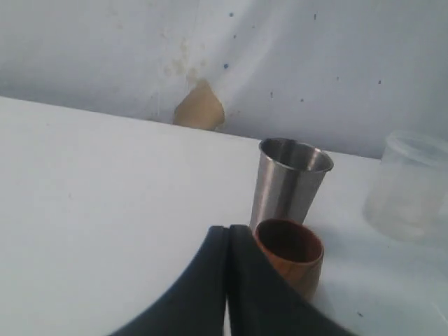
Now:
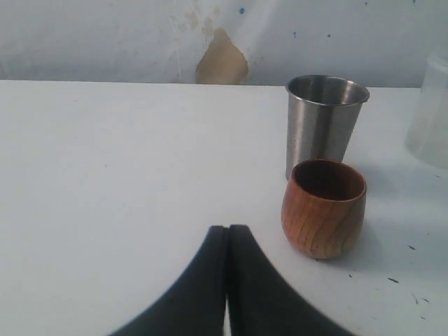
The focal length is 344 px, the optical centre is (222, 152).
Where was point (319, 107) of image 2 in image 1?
[287, 170]
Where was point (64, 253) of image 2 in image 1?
[13, 287]
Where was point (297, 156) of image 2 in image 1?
[263, 212]
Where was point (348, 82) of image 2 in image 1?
[315, 149]
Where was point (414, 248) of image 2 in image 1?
[362, 315]
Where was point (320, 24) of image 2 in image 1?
[295, 89]
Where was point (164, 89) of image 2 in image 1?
[141, 126]
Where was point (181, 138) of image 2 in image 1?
[152, 178]
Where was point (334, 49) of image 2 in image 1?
[306, 113]
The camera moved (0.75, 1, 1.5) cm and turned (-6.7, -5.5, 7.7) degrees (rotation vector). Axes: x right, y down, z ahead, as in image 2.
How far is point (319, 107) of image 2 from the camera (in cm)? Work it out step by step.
Match in image 1: (287, 170)
Lens distortion: small
Without the rotation = (287, 170) rotated by (6.7, 5.5, -7.7) degrees = (321, 118)
Disparity in y = 118 - 107 = 11 px
Pixels from centre = 118 - 152 = -34 px
Depth = (focal length * move down - pixels from centre * move ahead) / disparity = (344 * 1 - (-34) * 1.5) / 11 = (344 - (-51)) / 11 = 395 / 11 = 35.9 cm
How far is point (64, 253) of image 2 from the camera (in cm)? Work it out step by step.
Match in image 1: (13, 287)
Lens distortion: small
Without the rotation = (13, 287) rotated by (6.7, 5.5, -7.7) degrees = (78, 259)
Disparity in x = 78 - 64 = 14 px
Pixels from centre = 78 - 222 = -144 px
Depth = (focal length * move right - pixels from centre * move ahead) / disparity = (344 * 0.75 - (-144) * 1.5) / 14 = (258 - (-216)) / 14 = 474 / 14 = 33.9 cm
